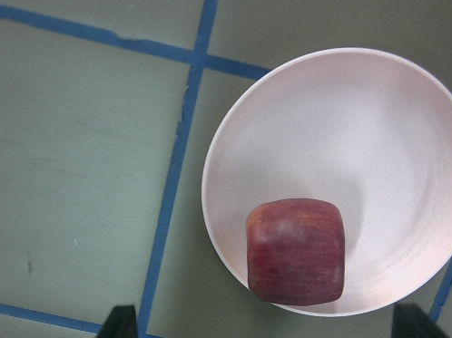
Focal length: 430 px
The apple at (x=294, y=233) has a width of 6.2cm.
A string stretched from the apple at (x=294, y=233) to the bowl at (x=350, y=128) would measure 10.2cm.
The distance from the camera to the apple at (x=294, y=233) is 26.6cm.
